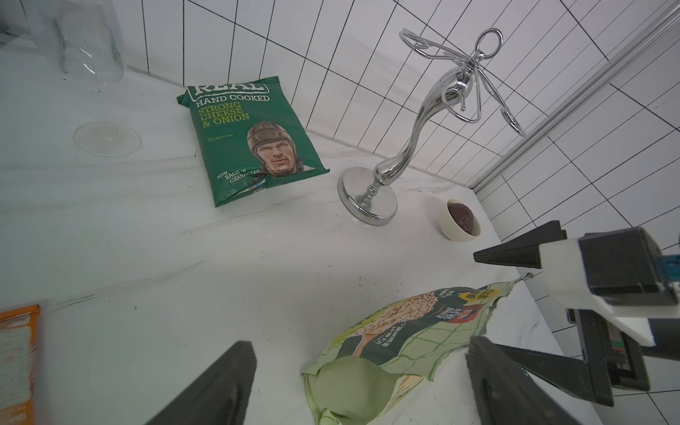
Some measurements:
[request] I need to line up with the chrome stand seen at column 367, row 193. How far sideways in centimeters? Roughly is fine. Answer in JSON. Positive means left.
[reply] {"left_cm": -4}
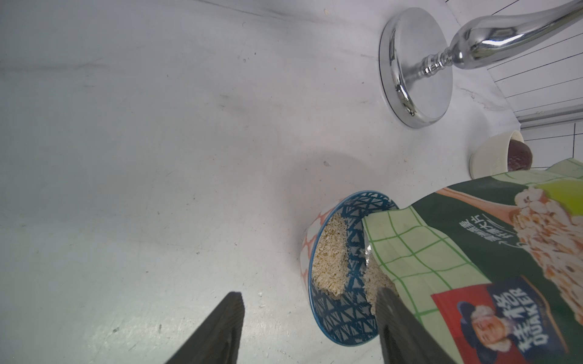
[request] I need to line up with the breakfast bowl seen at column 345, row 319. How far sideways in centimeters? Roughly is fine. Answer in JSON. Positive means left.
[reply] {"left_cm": -4}
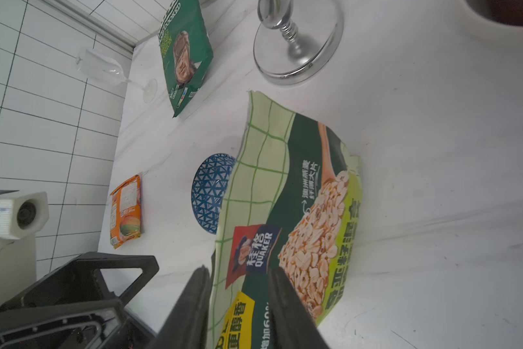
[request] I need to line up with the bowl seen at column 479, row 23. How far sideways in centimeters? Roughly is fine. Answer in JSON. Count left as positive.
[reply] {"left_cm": -21}
